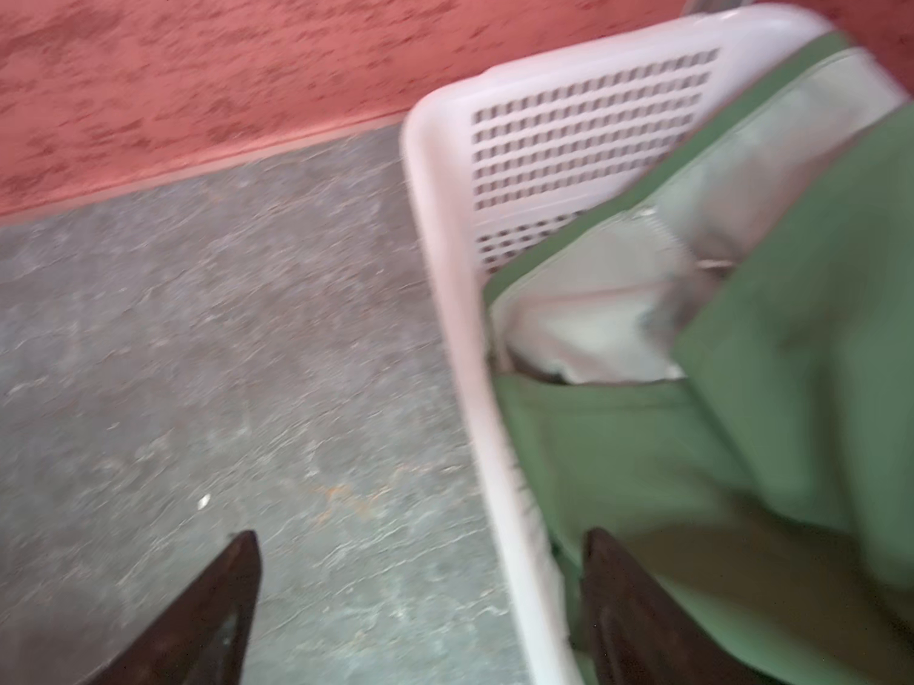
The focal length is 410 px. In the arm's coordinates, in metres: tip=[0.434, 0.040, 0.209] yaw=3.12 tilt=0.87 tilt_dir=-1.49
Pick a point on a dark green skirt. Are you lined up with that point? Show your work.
Dark green skirt: at (848, 349)
Where the gripper would land if lowered vertically: (446, 524)
Offset right in the picture ≈ 0.203 m
Offset up in the picture ≈ 0.074 m
Picture right, in the arm's axes = (cos(yaw), sin(yaw)) = (cos(3.12), sin(3.12)) = (-1.000, 0.022)
Picture up, in the arm's axes = (-sin(yaw), cos(yaw)) = (-0.022, -1.000)
Move = offset right × picture right + offset up × picture up = 0.203 × (-1.000, 0.022) + 0.074 × (-0.022, -1.000) = (-0.205, -0.070) m
Target = tip + move = (0.434, 0.040) + (-0.205, -0.070) = (0.229, -0.030) m
Distance to move = √((-0.205)² + (-0.070)²) = 0.217 m
Lined up (within 0.02 m)? 0.217 ≥ 0.02, so no
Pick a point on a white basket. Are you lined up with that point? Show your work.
White basket: at (445, 223)
Where the gripper would land if lowered vertically: (446, 524)
Offset right in the picture ≈ 0.011 m
Offset up in the picture ≈ 0.149 m
Picture right, in the arm's axes = (cos(yaw), sin(yaw)) = (cos(3.12), sin(3.12)) = (-1.000, 0.022)
Picture up, in the arm's axes = (-sin(yaw), cos(yaw)) = (-0.022, -1.000)
Move = offset right × picture right + offset up × picture up = 0.011 × (-1.000, 0.022) + 0.149 × (-0.022, -1.000) = (-0.014, -0.149) m
Target = tip + move = (0.434, 0.040) + (-0.014, -0.149) = (0.420, -0.109) m
Distance to move = √((-0.014)² + (-0.149)²) = 0.150 m
Lined up (within 0.02 m)? 0.150 ≥ 0.02, so no
